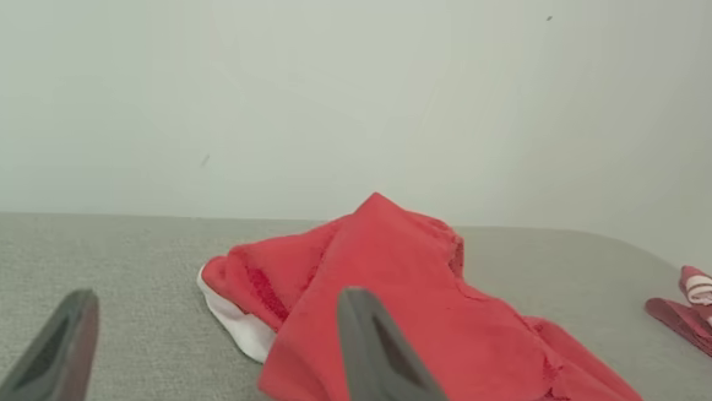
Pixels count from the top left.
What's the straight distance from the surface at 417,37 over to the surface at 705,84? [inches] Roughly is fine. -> They're about 18 inches apart.
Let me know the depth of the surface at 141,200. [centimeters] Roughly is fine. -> 60 centimeters or so.
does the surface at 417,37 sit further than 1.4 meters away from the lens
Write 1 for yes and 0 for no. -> 0
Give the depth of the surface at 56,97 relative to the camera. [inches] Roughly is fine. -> I'd say 21 inches.
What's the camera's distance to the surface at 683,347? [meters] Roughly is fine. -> Roughly 0.46 meters.
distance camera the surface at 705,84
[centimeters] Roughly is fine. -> Roughly 93 centimeters.
